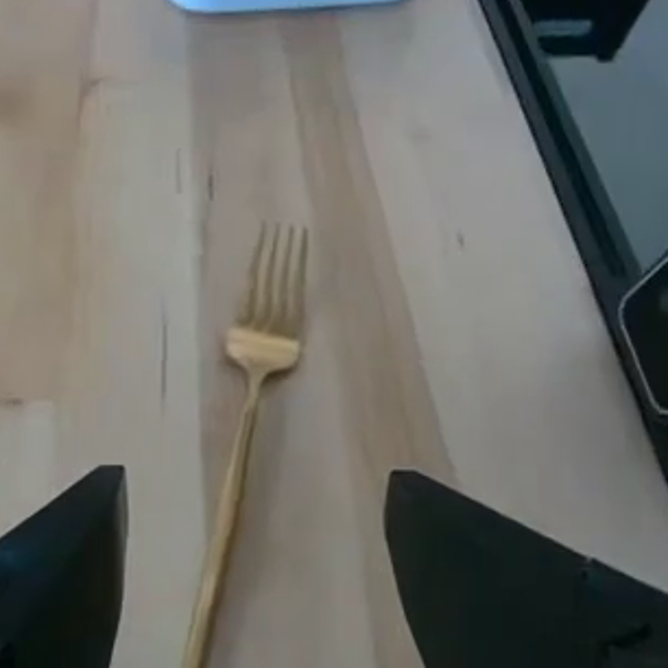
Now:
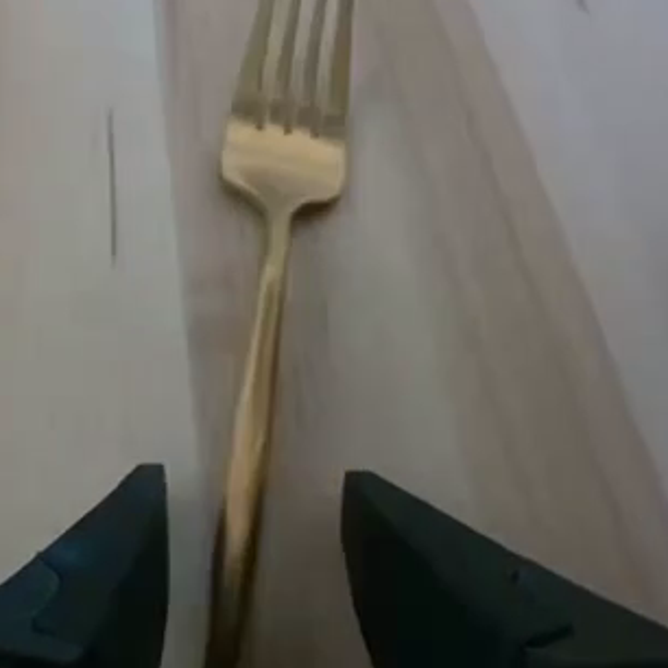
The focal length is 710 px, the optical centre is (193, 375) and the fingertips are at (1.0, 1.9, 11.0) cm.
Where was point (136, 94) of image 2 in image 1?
[180, 302]
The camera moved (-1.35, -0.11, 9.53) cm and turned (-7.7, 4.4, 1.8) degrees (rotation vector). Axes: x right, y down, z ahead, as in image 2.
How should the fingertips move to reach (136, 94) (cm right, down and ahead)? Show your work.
In image 1: (180, 302)
Lens distortion: small
Without the rotation = (180, 302) rotated by (7.7, -4.4, -1.8) degrees = (120, 204)
Parallax in y = 204 - 94 = 110 px
Pixels from centre = 204 - 375 = -171 px
Depth = (focal length · move down - pixels from centre · move ahead) / parallax = (710 · (-0.11) - (-171) · 9.53) / 110 = (-78.1 - (-1629.63)) / 110 = 1551.53 / 110 = 14.1 cm
Right of the camera = (x - centre x) · depth / focal length = (136 - 193) · 14.1 / 710 = -1.1 cm
Down from the camera = (y - centre y) · depth / focal length = (94 - 375) · 14.1 / 710 = -5.6 cm
From the fingertips = (right, down, depth) - fingertips = (-1.1, -5.6, 14.1) - (1.0, 1.9, 11.0) = (-2.1, -7.5, 3.1) cm
Would closing now pinch that exact spot? no
